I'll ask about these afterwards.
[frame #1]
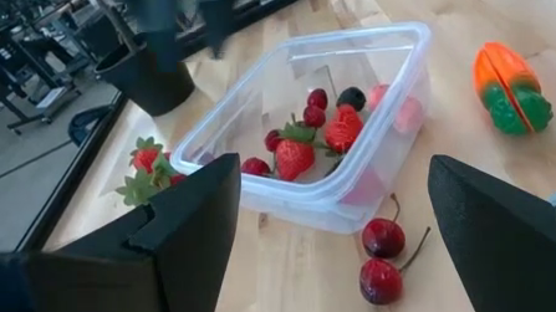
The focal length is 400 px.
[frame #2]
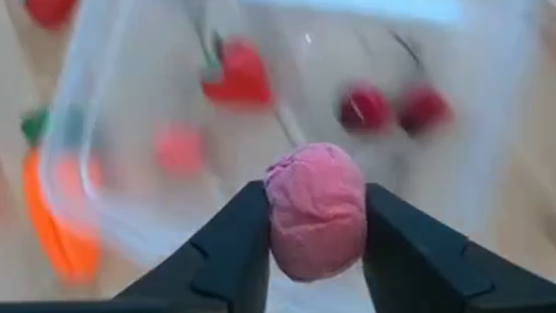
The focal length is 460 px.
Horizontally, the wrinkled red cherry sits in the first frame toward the right.
